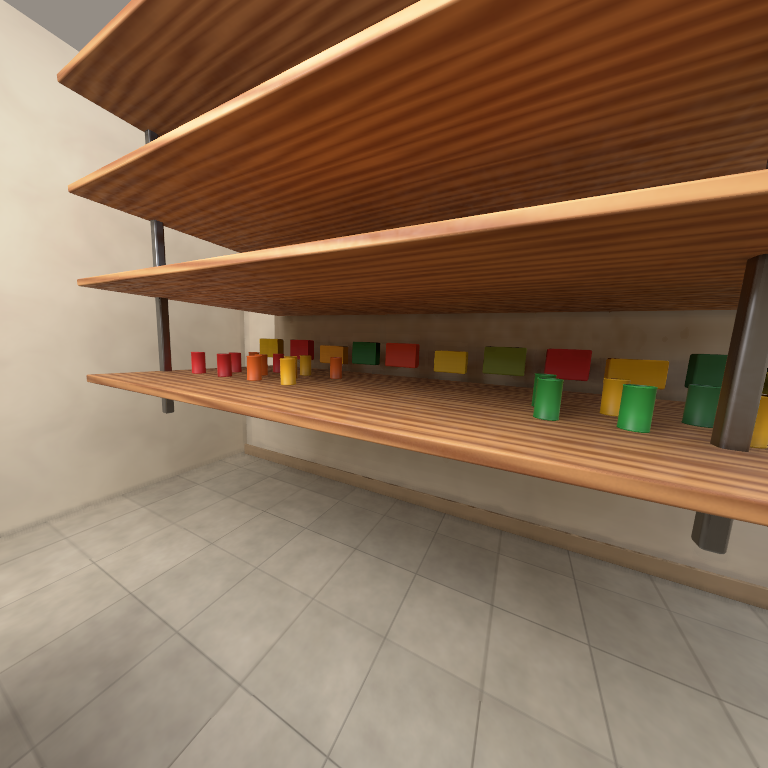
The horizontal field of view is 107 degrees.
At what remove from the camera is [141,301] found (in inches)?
78.74

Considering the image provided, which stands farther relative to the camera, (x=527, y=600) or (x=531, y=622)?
(x=527, y=600)

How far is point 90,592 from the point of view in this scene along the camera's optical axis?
1235 mm

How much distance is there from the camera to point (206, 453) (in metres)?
2.531

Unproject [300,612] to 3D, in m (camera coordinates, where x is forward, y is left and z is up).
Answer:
(1.184, 0.353, -0.967)

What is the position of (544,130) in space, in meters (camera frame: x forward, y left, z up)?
(0.725, -0.415, 0.656)

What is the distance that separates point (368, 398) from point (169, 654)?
1.170 meters

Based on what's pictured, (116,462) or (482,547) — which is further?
(116,462)

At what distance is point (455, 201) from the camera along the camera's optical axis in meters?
1.090

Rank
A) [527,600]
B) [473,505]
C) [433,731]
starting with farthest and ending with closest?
[473,505] > [527,600] > [433,731]

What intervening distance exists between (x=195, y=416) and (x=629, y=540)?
10.371 feet

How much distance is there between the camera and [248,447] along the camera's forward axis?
2.794 metres

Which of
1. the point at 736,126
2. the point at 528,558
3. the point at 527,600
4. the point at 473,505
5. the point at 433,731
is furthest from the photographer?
the point at 473,505

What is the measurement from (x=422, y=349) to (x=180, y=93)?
5.040ft

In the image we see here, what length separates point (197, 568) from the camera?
1389 millimetres

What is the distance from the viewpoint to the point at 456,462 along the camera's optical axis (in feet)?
6.367

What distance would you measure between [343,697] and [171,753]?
47.2 centimetres

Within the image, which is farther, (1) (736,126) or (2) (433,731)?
(2) (433,731)

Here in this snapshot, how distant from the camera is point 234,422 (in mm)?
2753

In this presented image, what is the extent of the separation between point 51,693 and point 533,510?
7.136 ft

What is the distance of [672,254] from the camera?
21.51 inches

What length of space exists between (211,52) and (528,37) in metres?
1.085

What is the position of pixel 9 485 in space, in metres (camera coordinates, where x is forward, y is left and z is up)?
(1.550, 2.073, -0.562)
